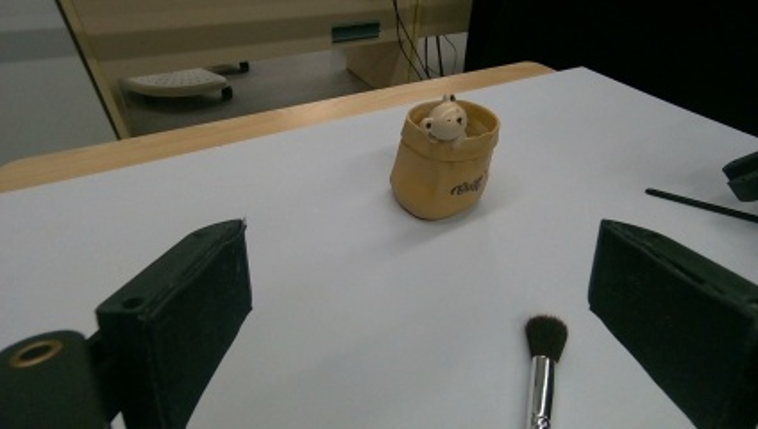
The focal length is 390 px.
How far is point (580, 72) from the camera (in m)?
0.64
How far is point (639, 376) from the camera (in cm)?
23.4
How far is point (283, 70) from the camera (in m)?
2.16
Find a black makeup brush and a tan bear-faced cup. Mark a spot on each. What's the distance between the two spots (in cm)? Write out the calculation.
Black makeup brush: pixel (546, 328), depth ≈ 24.0 cm
Tan bear-faced cup: pixel (440, 170), depth ≈ 29.8 cm
Difference in the image plane ≈ 11.9 cm
Depth difference = 29.8 − 24.0 = 5.8 cm
Straight-line distance = √(difference in the image plane² + depth difference²) = √(11.9² + 5.8²) = 13.2 cm
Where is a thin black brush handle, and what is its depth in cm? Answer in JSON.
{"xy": [687, 201], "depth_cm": 37.0}
